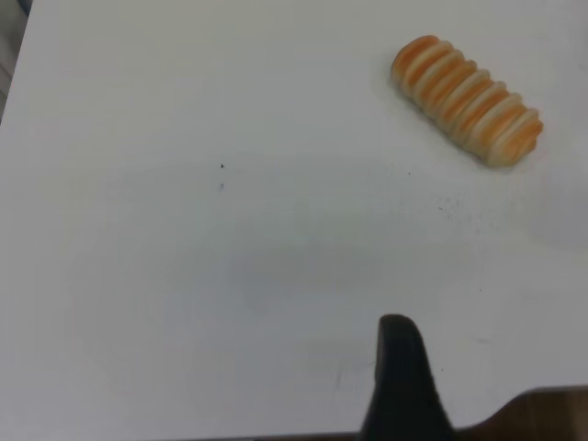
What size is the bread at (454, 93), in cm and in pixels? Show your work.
Real span ≈ 13.4 cm
Opposite edges: (400, 52), (530, 151)
Span in the image = √((530 - 400)² + (151 - 52)²) = 163 px
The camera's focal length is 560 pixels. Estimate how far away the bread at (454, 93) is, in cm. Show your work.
Depth = focal length × real span / span in the image = 560 × 13.4 / 163 = 46.0 cm
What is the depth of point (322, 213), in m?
0.45
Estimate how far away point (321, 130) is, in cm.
48.9
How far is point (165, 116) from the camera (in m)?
0.50
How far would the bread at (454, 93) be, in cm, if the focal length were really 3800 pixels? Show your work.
Depth = focal length × real span / span in the image = 3800 × 13.4 / 163 = 312.4 cm
